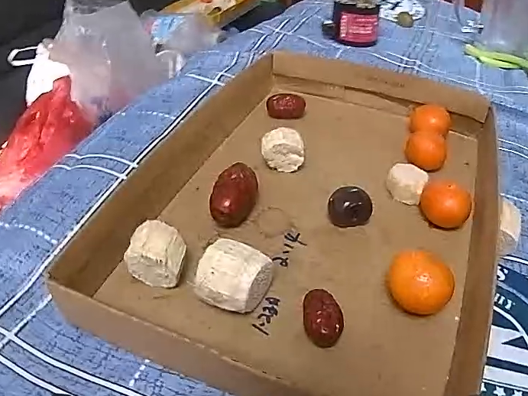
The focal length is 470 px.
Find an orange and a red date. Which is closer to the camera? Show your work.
Orange: pixel (419, 278), depth ≈ 22.9 cm
Red date: pixel (232, 199), depth ≈ 27.3 cm
Comparison: 22.9 < 27.3
Answer: orange
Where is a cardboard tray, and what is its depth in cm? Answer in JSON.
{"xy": [393, 382], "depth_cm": 21.7}
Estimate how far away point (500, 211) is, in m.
0.253
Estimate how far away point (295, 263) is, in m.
0.268
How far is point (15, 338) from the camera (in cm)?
21.6
